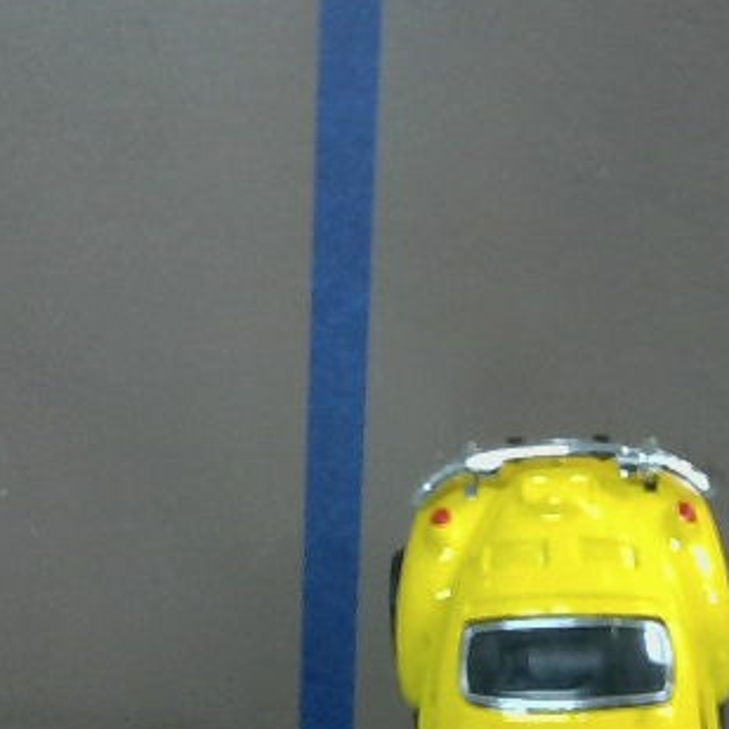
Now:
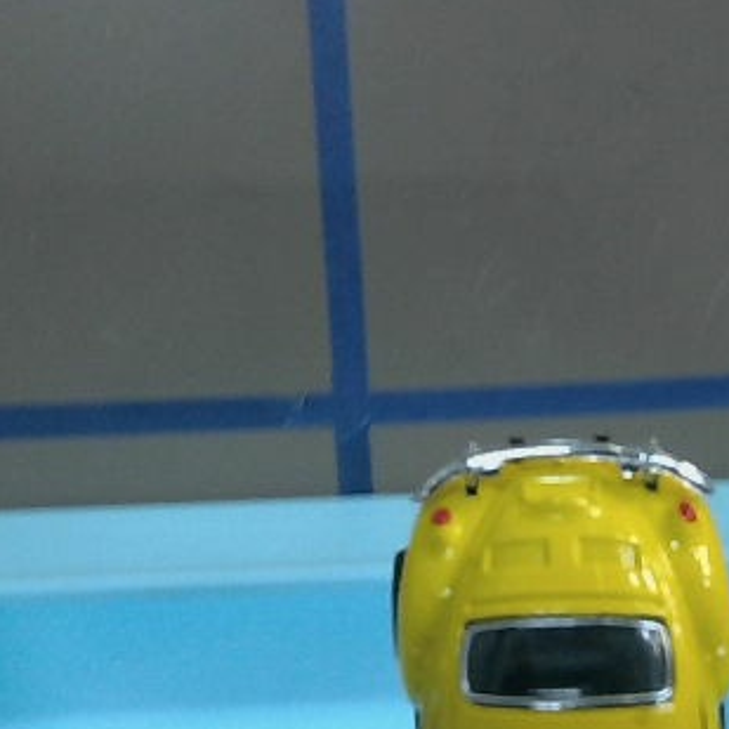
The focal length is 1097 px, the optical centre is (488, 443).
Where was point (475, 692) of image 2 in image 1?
moved
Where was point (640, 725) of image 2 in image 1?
moved
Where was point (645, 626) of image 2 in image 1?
moved
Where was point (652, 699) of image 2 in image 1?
moved
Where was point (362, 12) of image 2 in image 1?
[383, 495]
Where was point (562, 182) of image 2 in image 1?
out of view
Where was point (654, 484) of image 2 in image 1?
moved
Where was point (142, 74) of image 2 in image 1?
[53, 556]
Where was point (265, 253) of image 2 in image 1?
out of view
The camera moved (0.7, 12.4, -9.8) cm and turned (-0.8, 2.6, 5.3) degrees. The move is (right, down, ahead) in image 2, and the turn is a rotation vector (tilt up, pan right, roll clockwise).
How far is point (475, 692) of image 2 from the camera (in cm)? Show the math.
In image 1: it moved, so can't triangulate
Depth by eye ≈ 14.1 cm
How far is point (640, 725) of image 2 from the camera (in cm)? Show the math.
In image 1: it moved, so can't triangulate
Depth by eye ≈ 13.9 cm
